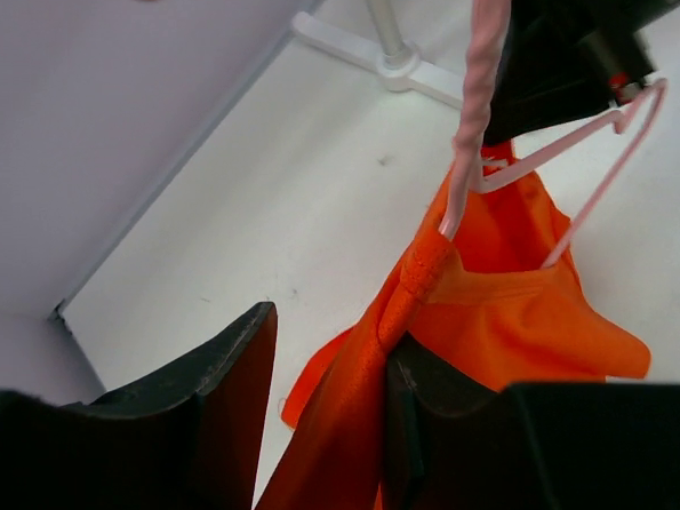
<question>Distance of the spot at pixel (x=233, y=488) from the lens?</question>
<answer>0.093 metres</answer>
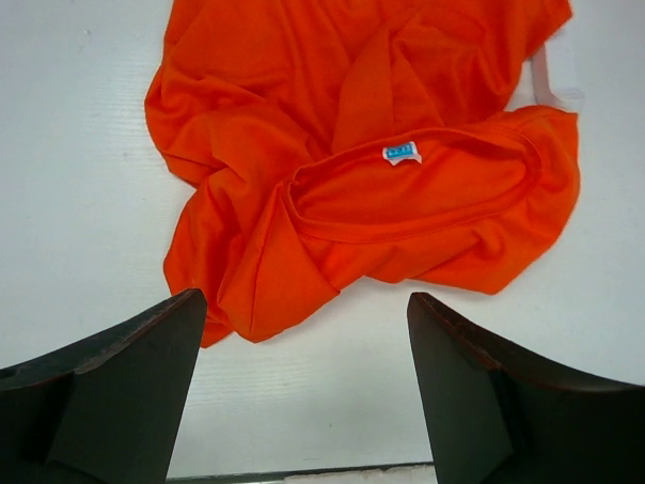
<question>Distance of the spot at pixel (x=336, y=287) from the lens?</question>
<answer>0.312 metres</answer>
